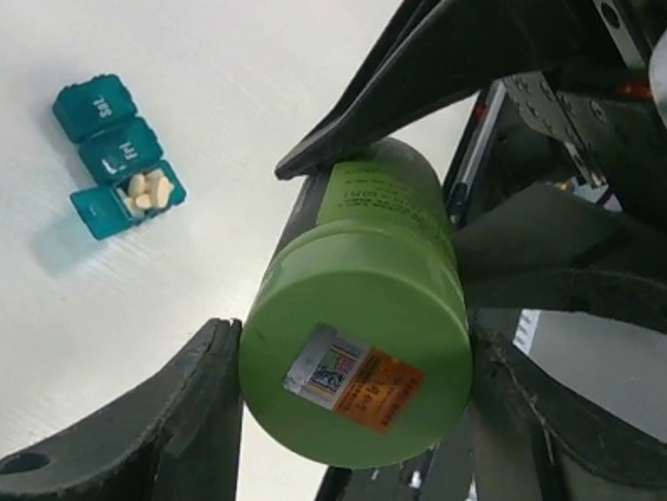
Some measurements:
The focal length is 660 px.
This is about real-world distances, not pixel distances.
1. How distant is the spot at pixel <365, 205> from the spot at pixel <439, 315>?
About 4 centimetres
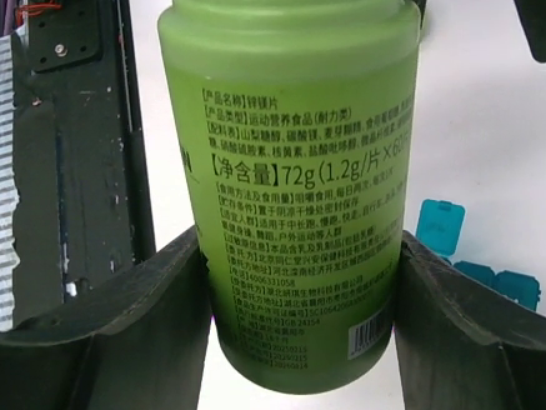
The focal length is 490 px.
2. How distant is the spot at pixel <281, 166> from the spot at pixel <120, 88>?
About 40 centimetres
